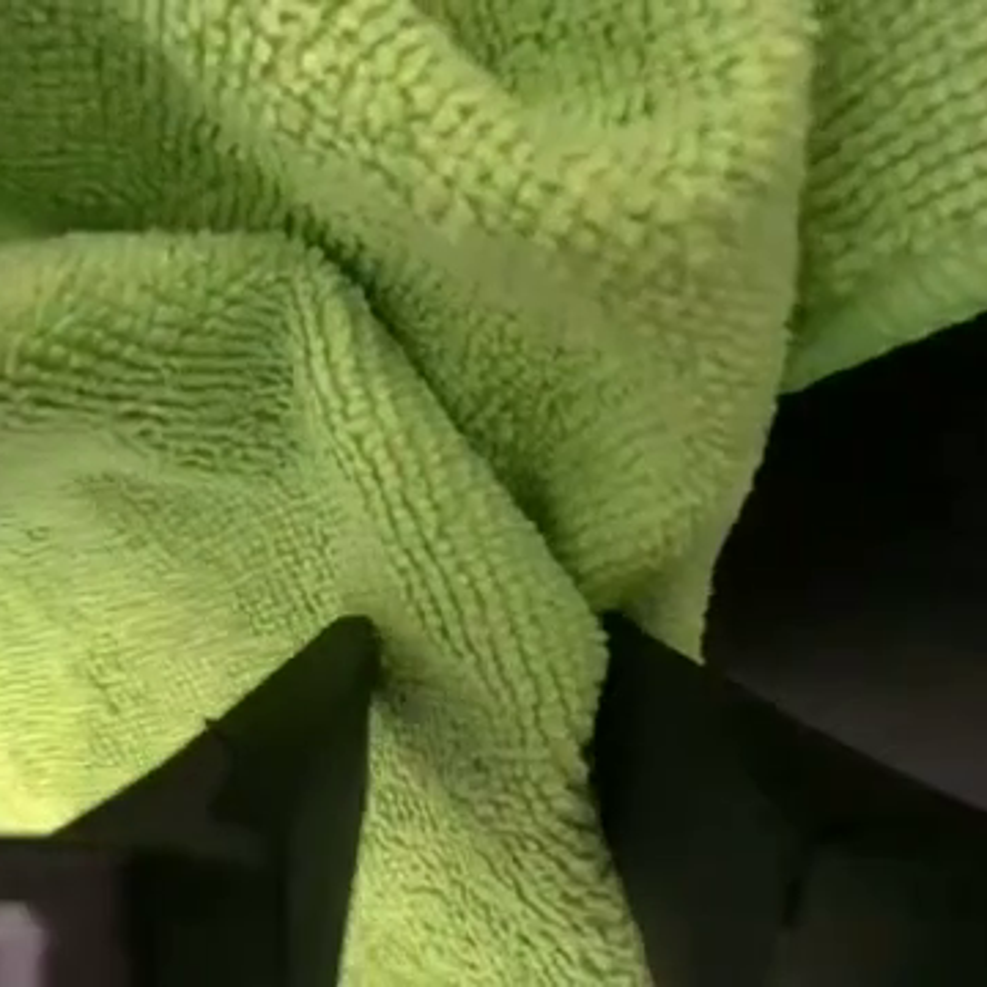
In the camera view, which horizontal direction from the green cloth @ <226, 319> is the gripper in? Right.
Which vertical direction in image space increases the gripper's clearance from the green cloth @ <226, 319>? Down.
